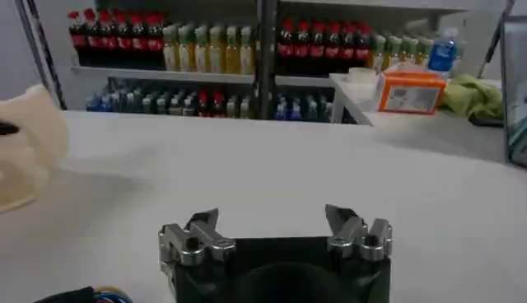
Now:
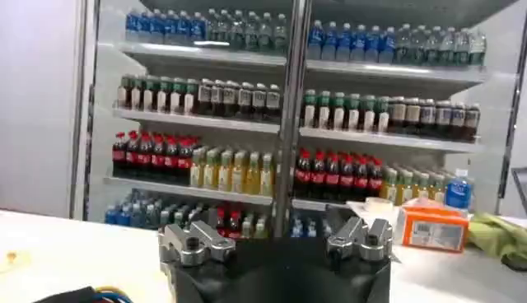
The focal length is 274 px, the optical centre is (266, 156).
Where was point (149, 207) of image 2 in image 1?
[129, 95]
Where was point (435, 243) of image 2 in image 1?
[409, 106]
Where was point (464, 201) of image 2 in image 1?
[447, 63]
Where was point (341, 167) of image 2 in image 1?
[326, 38]
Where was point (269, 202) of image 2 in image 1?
[251, 81]
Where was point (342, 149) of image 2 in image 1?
[327, 16]
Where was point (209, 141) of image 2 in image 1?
[180, 15]
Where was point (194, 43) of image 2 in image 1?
out of view
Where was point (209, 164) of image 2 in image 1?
[183, 43]
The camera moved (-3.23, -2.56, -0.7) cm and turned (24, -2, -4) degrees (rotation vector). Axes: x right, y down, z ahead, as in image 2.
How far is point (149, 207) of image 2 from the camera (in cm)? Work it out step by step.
Match in image 1: (129, 95)
Lens distortion: small
With the camera's turn undone = (129, 95) rotated by (-24, 2, 4) degrees = (143, 203)
Shift in x = 143 − 149 = -6 px, too small to triangulate
Depth by eye ≈ 140.8 cm
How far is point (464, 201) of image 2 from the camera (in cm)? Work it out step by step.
Match in image 1: (447, 63)
Lens distortion: small
With the camera's turn undone = (447, 63) rotated by (-24, 2, 4) degrees = (455, 193)
Shift in x = 455 − 464 = -9 px, too small to triangulate
Depth by eye ≈ 78.8 cm
